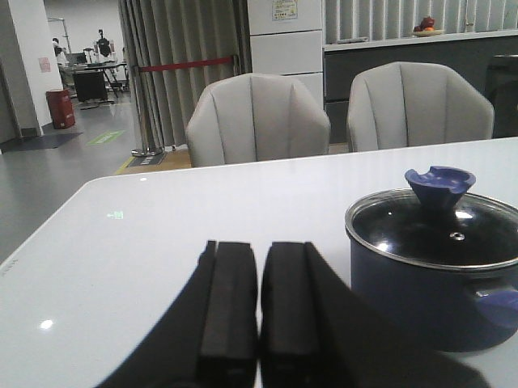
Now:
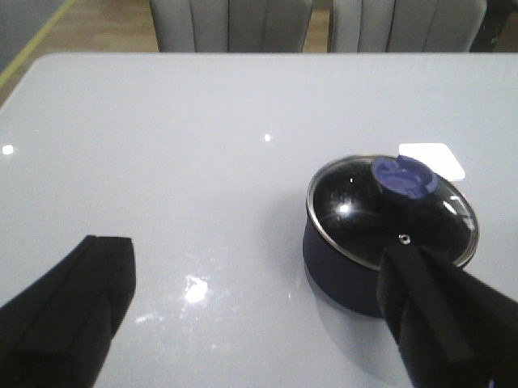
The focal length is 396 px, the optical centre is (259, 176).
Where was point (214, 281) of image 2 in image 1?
hidden
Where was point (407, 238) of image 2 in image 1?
[460, 236]
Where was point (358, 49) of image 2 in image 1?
hidden
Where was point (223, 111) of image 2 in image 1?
[256, 198]
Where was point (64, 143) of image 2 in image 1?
[107, 234]
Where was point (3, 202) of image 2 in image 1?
[45, 282]
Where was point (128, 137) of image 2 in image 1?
[166, 224]
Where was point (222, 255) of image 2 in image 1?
hidden
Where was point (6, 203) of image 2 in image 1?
[47, 282]
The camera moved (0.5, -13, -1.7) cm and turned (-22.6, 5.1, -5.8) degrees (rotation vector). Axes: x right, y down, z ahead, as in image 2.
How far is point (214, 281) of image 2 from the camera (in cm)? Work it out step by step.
In image 1: hidden, so can't triangulate
Depth: about 44.3 cm
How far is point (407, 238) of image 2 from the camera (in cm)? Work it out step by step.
In image 1: (460, 236)
Lens distortion: small
Without the rotation = (460, 236) rotated by (22.6, -5.1, 5.8) degrees = (420, 96)
Parallax in y = 96 - 238 = -142 px
Pixels from centre = 96 - 176 = -80 px
Depth = (focal length * move down - pixels from centre * move ahead) / parallax = (396 * (-13) - (-80) * (-1.7)) / (-142) = (-5148 - 136) / (-142) = -5284 / (-142) = 37.2 cm
